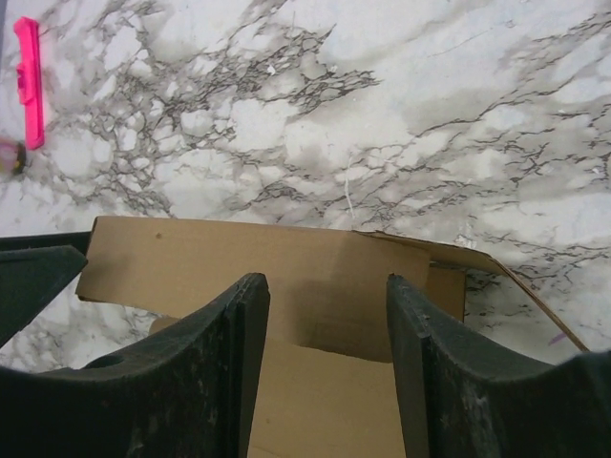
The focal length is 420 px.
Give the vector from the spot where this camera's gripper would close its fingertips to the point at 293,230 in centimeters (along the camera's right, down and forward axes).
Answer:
(-1.2, -1.9, 2.3)

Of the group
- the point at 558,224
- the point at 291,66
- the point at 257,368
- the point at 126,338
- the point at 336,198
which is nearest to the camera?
the point at 257,368

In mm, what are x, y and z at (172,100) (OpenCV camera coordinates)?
(-115, -112, 373)

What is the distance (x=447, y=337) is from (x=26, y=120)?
56.9 cm

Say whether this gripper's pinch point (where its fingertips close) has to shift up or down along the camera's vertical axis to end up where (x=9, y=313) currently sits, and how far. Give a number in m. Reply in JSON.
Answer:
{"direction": "down", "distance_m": 0.020}

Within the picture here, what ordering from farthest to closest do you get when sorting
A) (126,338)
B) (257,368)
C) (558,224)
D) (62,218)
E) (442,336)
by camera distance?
(62,218) → (126,338) → (558,224) → (257,368) → (442,336)

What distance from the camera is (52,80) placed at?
495 millimetres

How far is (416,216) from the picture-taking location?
24.0 centimetres

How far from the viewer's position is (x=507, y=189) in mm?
212

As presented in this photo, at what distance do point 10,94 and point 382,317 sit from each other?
0.598 meters

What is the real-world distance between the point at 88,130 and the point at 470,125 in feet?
1.267

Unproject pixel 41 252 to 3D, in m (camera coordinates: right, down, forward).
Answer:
(-0.128, 0.011, 0.211)

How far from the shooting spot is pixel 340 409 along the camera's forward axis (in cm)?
25.9

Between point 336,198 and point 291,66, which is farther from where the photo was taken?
point 291,66

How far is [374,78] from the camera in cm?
26.2

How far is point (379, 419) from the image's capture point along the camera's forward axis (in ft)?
0.798

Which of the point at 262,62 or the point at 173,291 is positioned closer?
the point at 173,291

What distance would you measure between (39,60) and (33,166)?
12.7cm

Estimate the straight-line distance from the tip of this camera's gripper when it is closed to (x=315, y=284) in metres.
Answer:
0.011

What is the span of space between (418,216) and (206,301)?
12.7 centimetres

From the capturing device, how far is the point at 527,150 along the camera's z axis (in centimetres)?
20.8

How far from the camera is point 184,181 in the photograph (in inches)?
14.03

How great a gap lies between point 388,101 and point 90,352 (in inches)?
14.29

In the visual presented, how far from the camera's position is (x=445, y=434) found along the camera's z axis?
6.5 centimetres

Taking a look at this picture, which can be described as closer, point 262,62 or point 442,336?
point 442,336

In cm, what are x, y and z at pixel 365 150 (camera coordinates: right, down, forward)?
(3.9, -5.0, 26.3)

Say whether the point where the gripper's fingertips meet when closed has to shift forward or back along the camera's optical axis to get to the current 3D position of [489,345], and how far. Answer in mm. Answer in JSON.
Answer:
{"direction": "back", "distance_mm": 69}
